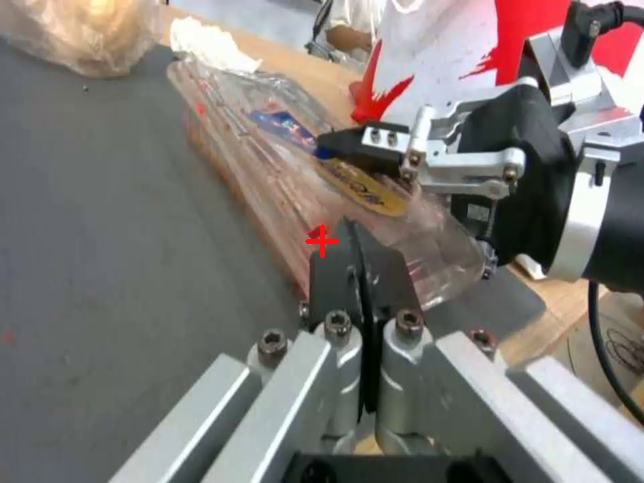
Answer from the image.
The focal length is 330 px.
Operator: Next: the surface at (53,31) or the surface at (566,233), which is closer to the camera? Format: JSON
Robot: {"result": "surface at (566,233)"}
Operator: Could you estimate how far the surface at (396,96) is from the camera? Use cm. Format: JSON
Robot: {"result_cm": 36.9}
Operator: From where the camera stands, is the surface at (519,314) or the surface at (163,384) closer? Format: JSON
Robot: {"result": "surface at (163,384)"}
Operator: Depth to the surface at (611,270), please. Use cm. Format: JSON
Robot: {"result_cm": 12.5}
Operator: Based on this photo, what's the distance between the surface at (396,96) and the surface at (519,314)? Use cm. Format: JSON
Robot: {"result_cm": 22.6}
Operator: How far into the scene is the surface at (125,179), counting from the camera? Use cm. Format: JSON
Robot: {"result_cm": 16.9}
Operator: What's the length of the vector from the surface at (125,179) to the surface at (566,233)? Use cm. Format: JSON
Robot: {"result_cm": 20.3}
